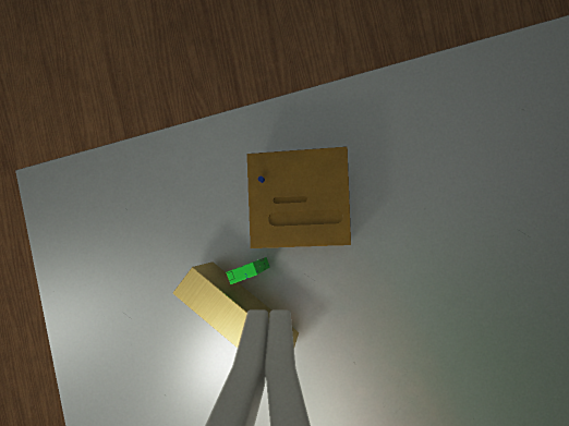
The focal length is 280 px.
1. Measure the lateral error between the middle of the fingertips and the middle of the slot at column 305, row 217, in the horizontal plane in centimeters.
5.7
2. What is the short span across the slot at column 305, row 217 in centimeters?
1.9
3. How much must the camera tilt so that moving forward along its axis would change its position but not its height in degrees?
80
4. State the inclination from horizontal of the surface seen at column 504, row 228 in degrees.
0
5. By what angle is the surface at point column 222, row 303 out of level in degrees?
0
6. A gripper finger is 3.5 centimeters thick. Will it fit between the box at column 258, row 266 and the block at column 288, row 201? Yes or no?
no
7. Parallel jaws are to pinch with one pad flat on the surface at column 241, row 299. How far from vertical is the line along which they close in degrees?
90
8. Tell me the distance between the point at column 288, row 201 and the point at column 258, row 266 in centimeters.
9.9
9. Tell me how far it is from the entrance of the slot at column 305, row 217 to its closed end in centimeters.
0.3
